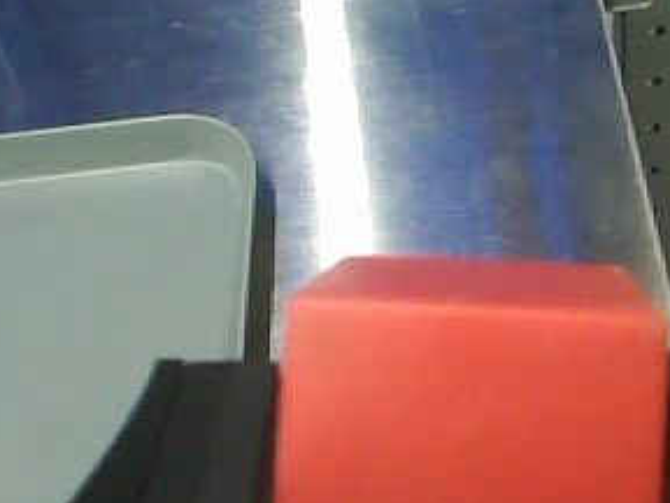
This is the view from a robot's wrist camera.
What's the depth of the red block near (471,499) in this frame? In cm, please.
9.8cm

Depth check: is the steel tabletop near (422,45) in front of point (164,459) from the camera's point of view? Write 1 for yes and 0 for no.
0

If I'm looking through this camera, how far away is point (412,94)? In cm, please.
44.0cm

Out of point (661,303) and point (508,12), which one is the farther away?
point (508,12)

